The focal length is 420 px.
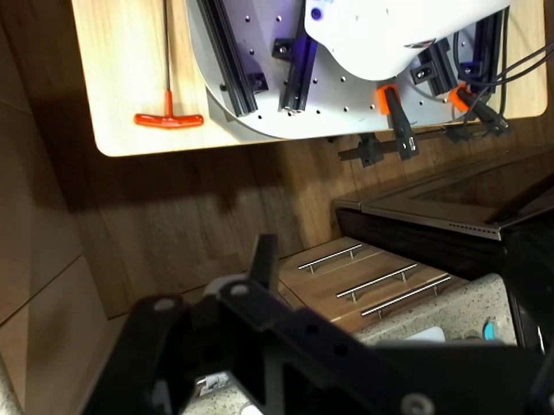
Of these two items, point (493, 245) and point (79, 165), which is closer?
point (493, 245)

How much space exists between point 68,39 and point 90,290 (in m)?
0.744

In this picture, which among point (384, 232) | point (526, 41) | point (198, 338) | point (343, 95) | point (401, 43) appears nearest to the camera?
point (198, 338)

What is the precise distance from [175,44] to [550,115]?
1.822 meters

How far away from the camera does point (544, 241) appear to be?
2.278 feet

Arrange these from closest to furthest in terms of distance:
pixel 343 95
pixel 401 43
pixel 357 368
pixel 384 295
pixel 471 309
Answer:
pixel 357 368 → pixel 401 43 → pixel 343 95 → pixel 471 309 → pixel 384 295

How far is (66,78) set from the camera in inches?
52.17

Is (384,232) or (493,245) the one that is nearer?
(493,245)

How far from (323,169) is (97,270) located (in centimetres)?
82.5

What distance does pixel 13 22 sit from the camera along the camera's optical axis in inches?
50.60

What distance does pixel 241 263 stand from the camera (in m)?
1.505

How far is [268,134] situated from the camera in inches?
21.81

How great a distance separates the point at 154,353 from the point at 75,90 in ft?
4.660

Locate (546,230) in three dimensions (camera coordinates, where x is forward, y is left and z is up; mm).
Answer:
(698, -469, -41)

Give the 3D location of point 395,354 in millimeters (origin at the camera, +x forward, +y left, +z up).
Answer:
(91, -26, -33)

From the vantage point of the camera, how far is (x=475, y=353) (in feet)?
0.300

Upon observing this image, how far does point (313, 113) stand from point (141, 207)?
3.216 ft

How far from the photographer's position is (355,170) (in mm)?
1580

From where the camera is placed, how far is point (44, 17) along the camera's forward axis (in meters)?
1.303

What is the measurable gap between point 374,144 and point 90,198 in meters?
1.013

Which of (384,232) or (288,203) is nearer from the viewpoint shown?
(384,232)

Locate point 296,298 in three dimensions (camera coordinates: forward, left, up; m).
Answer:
(1.030, -0.050, -0.222)

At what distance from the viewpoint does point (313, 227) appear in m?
1.559
